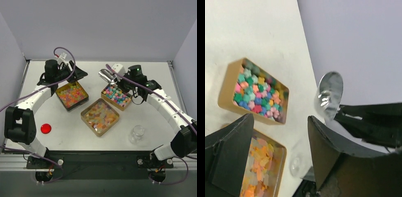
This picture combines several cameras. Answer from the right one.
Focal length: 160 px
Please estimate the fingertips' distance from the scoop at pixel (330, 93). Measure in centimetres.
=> About 12.5 cm straight-line.
